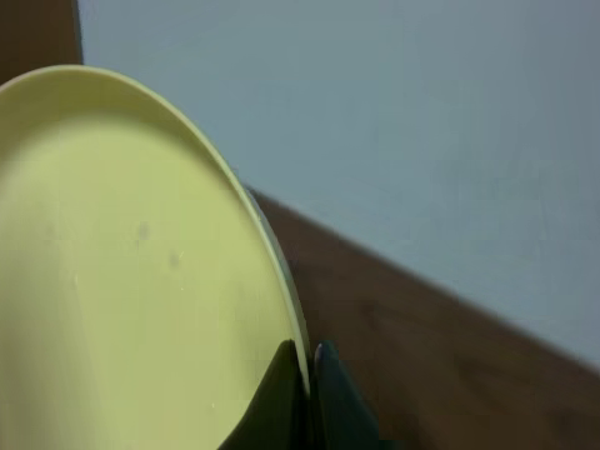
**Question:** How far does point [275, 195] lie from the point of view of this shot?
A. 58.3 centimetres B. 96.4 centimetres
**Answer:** A.

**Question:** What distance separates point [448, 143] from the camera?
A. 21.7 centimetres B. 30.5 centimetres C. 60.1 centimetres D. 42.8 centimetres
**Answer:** D.

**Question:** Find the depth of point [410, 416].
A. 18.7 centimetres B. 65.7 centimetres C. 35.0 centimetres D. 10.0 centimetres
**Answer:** C.

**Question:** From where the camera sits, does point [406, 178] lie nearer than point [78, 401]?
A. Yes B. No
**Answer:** B.

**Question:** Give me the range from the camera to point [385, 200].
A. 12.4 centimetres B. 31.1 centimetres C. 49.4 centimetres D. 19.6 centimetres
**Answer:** C.

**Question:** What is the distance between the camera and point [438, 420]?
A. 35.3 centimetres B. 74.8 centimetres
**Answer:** A.

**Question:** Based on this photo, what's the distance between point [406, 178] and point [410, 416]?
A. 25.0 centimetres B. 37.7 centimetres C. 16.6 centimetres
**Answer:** A.

